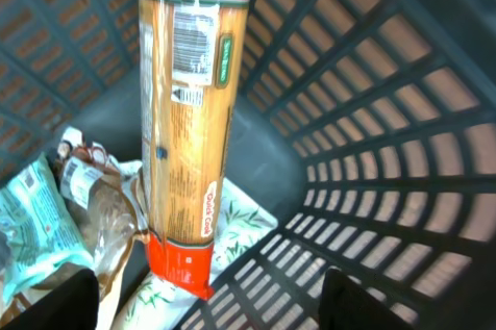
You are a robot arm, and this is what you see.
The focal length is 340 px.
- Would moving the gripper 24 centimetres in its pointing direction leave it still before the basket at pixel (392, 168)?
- no
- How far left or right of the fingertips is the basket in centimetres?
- right by 13.0 centimetres
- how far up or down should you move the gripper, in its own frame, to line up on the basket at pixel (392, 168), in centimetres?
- down by 3.0 centimetres
